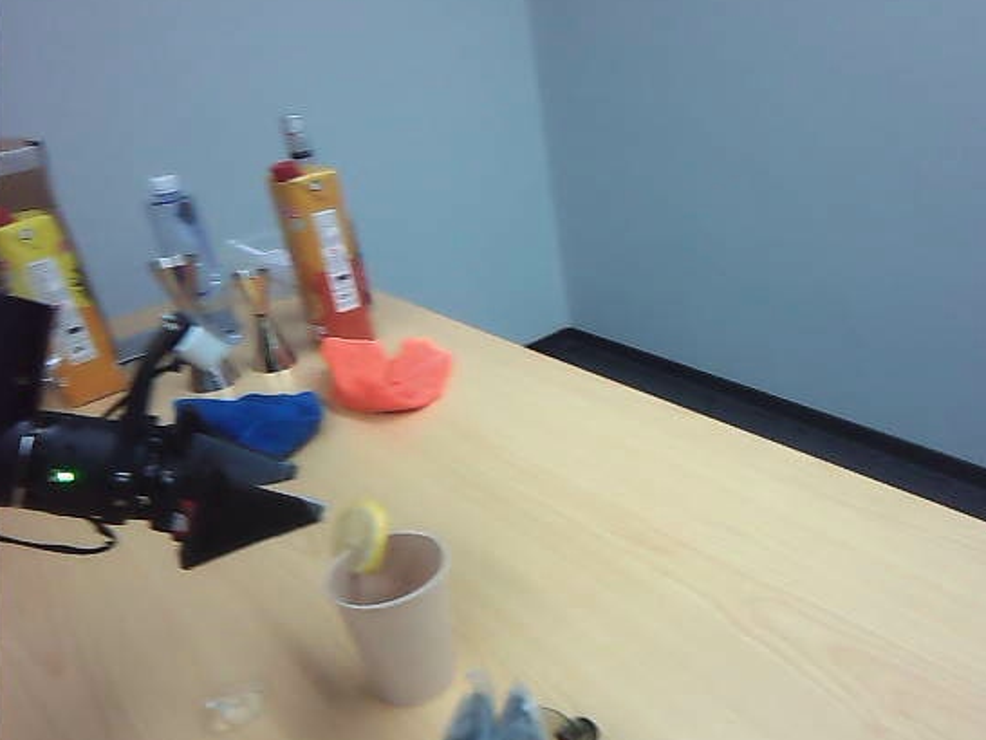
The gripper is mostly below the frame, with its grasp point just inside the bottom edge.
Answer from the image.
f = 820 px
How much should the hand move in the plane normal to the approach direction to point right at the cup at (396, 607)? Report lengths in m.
left by 0.105 m; down by 0.285 m
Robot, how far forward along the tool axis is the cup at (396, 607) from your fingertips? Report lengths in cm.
about 28.5 cm
